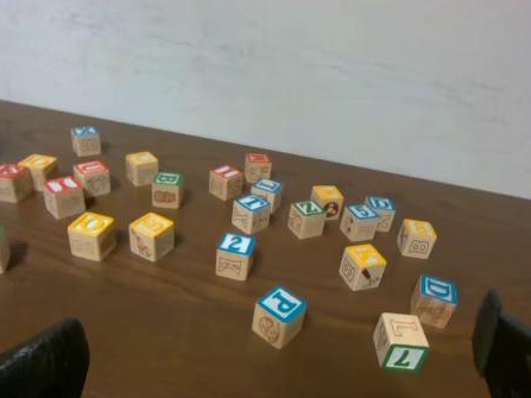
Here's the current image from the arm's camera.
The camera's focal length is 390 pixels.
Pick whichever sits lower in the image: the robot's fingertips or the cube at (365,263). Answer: the robot's fingertips
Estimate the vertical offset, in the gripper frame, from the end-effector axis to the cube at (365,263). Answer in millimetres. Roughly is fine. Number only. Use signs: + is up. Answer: -122
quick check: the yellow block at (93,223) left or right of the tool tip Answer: left
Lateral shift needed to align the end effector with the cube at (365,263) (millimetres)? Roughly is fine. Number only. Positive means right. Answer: +80
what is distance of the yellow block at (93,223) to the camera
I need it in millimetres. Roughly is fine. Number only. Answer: 349
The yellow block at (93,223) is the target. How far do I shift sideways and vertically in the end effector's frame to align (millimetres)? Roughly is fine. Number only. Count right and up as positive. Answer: (-170, -83)
